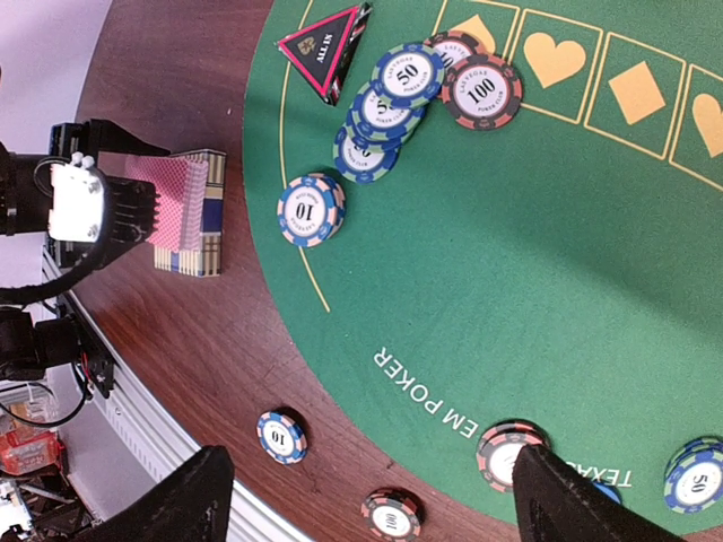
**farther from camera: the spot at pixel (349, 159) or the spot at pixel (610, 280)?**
That's the spot at pixel (349, 159).

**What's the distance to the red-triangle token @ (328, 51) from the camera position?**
0.200 meters from the camera.

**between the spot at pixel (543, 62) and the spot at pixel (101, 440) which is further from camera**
The farther one is the spot at pixel (101, 440).

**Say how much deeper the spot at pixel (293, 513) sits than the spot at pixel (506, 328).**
0.085 meters more distance.

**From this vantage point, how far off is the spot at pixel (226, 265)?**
Close to 0.268 meters.

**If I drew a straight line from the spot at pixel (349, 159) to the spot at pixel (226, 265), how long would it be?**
About 0.126 meters, straight-line.

